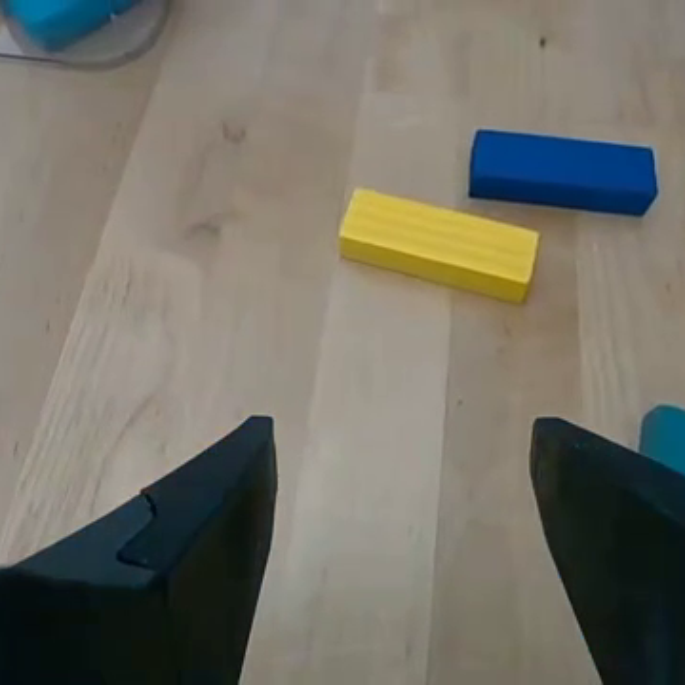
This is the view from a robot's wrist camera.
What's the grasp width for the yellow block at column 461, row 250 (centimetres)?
About 2.7 cm
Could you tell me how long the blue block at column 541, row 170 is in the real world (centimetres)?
About 7.2 cm
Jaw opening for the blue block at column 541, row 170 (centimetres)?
About 2.7 cm
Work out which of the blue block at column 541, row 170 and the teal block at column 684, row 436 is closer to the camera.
The teal block
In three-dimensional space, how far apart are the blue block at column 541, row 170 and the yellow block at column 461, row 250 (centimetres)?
About 5.0 cm
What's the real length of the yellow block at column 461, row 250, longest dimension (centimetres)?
About 7.2 cm
